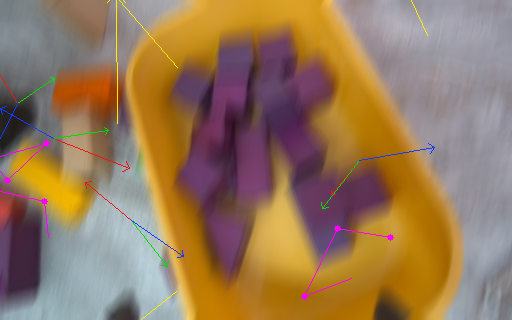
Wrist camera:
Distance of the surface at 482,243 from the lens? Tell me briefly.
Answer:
8.7 inches, roughly.
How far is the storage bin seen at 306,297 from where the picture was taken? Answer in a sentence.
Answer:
I'd say 9.0 inches.
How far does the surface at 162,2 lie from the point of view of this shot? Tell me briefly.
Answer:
Approximately 12.4 inches.
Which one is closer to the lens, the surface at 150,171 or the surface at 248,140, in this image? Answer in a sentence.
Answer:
That would be the surface at 150,171.
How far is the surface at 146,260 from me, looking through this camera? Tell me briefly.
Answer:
About 10.2 inches.
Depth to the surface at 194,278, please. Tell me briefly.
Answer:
Looks like 7.7 inches.
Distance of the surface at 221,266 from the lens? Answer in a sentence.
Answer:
I'd say 9.2 inches.
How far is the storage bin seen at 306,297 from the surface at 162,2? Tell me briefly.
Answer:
Roughly 12.0 inches.
